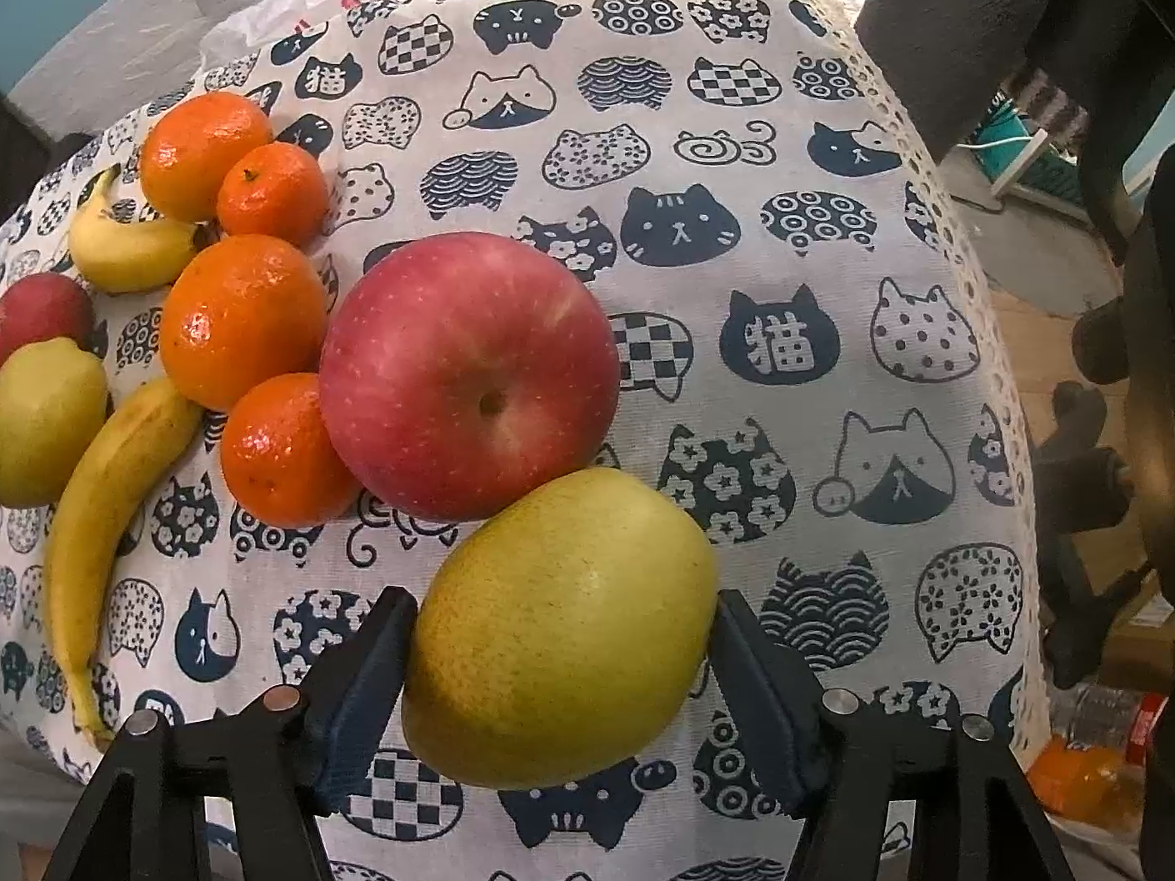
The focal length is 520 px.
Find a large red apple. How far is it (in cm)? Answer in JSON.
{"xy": [471, 376], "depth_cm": 10.0}
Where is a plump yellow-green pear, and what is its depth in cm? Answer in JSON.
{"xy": [558, 638], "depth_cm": 8.8}
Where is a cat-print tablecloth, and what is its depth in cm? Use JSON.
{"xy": [792, 205], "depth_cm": 15.2}
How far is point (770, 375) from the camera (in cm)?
15.2
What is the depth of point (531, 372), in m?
0.105
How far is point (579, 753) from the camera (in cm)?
8.8
